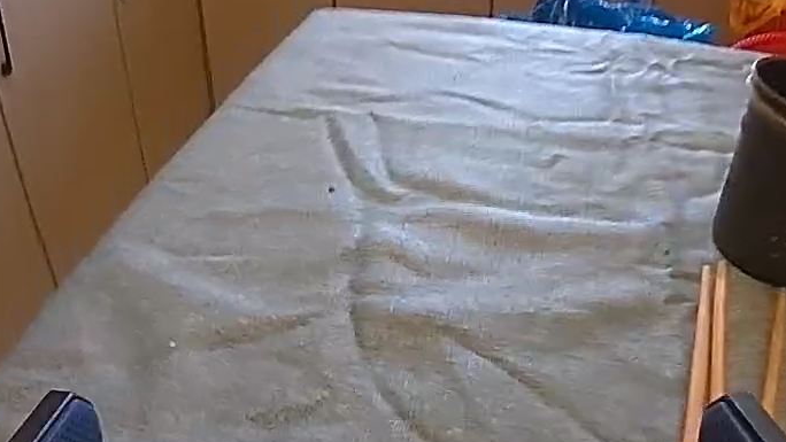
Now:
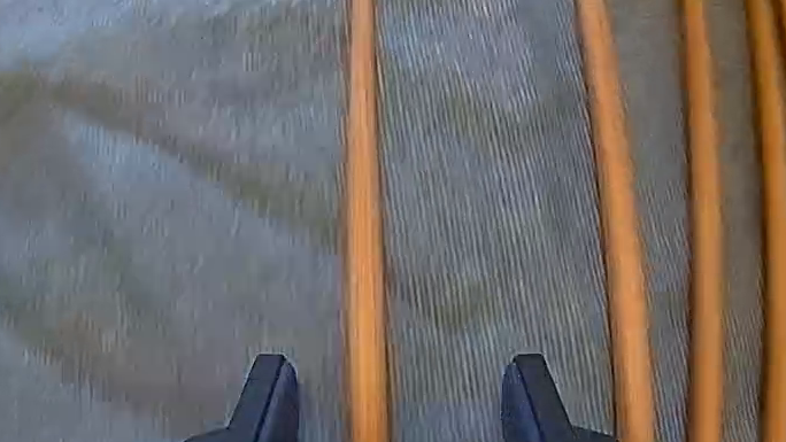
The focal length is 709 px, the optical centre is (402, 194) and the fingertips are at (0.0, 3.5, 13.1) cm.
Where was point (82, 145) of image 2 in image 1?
[452, 353]
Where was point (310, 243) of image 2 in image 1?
[562, 414]
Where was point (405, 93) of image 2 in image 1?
[615, 362]
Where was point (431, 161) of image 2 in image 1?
[625, 392]
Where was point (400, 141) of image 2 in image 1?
[609, 383]
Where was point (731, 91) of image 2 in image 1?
out of view
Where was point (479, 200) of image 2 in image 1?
[646, 413]
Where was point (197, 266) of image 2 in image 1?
[505, 410]
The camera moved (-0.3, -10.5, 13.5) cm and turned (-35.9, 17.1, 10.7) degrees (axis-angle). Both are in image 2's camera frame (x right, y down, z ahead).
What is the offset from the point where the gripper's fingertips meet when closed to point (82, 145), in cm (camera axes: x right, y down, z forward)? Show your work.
In image 1: (452, 353)
Lens distortion: significant, but it mostly cancels in the depth
Without the rotation = (452, 353) rotated by (35.9, -17.1, -10.7) degrees = (213, -105)
Shift in y = -105 - 145 = -250 px
Pixels from centre = -105 - 194 = -299 px
Depth = (focal length * move down - pixels from centre * move ahead) / shift = (709 * (-10.5) - (-299) * 13.5) / (-250) = (-7444.5 - (-4036.5)) / (-250) = -3408 / (-250) = 13.6 cm
Right of the camera ≈ -6.6 cm
Down from the camera ≈ -1.0 cm
Offset = (right, down, depth) - fingertips = (-6.6, -1.0, 13.6) - (0.0, 3.5, 13.1) = (-6.6, -4.5, 0.5) cm
Between the fingers? no
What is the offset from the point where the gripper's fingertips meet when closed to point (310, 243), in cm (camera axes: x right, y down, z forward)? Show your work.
In image 1: (562, 414)
Lens distortion: small
Without the rotation = (562, 414) rotated by (35.9, -17.1, -10.7) degrees = (337, -60)
Shift in y = -60 - 243 = -303 px
Pixels from centre = -60 - 194 = -254 px
Depth = (focal length * move down - pixels from centre * move ahead) / shift = (709 * (-10.5) - (-254) * 13.5) / (-303) = (-7444.5 - (-3429)) / (-303) = -4015.5 / (-303) = 13.3 cm
Right of the camera = (x - centre x) * depth / focal length = (310 - 402) * 13.3 / 709 = -1.7 cm
Down from the camera = (y - centre y) * depth / focal length = (243 - 194) * 13.3 / 709 = 0.9 cm
Offset = (right, down, depth) - fingertips = (-1.7, 0.9, 13.3) - (0.0, 3.5, 13.1) = (-1.7, -2.6, 0.2) cm
Between the fingers? no
